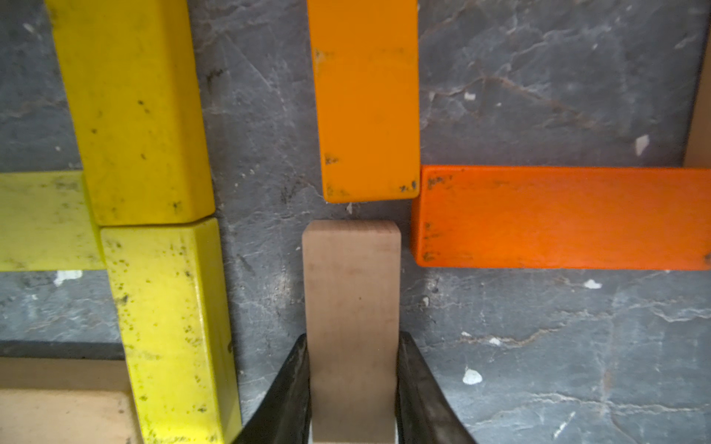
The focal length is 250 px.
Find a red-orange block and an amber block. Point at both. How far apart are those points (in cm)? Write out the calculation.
Red-orange block: at (557, 217), depth ≈ 7.2 cm
Amber block: at (366, 100), depth ≈ 6.7 cm
Difference in the image plane ≈ 6.4 cm
Depth difference = 7.2 - 6.7 = 0.5 cm
Distance = √(difference in the image plane² + depth difference²) = √(6.4² + 0.5²) = 6.4 cm
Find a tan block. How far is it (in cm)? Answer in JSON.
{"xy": [351, 276], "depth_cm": 7.5}
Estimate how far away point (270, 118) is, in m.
0.081
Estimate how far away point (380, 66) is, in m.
0.065
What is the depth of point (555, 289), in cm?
9.2
